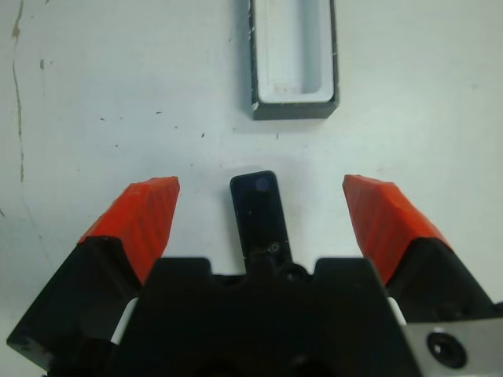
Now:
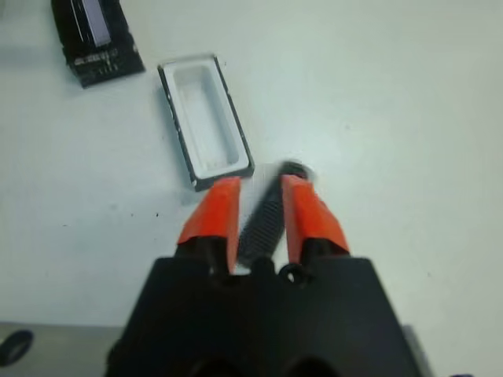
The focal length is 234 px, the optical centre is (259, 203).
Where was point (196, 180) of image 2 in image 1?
[258, 102]
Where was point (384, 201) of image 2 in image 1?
[490, 200]
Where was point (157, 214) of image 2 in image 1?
[203, 135]
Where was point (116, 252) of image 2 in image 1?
[151, 165]
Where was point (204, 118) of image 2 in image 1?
[289, 22]
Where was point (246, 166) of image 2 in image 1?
[327, 100]
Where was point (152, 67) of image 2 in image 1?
out of view
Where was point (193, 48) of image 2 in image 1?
out of view
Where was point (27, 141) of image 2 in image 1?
[81, 11]
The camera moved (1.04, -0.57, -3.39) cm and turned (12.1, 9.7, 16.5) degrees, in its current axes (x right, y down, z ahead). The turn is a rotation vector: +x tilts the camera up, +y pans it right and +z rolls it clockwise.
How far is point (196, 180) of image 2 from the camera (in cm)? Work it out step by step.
In image 1: (258, 102)
Lens distortion: small
With the camera's turn undone = (258, 102) rotated by (-12.1, -9.7, -16.5) degrees = (199, 164)
Parallax in y = 164 - 180 = -16 px
Pixels from centre = 164 - 203 = -39 px
Depth = (focal length · move down - pixels from centre · move ahead) / parallax = (234 · (-0.57) - (-39) · (-3.39)) / (-16) = (-133.38 - 132.21) / (-16) = -265.59 / (-16) = 16.6 cm
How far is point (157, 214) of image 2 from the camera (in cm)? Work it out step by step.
In image 1: (203, 135)
Lens distortion: small
With the camera's turn undone = (203, 135) rotated by (-12.1, -9.7, -16.5) degrees = (151, 208)
Parallax in x = 151 - 157 = -6 px, too small to triangulate
Depth ≈ 18.1 cm
